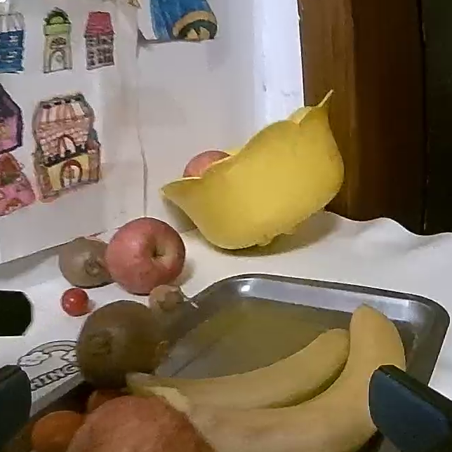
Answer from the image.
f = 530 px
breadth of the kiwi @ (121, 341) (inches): 2.2
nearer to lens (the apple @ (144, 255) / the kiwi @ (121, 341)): kiwi
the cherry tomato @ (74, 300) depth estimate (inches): 17.6
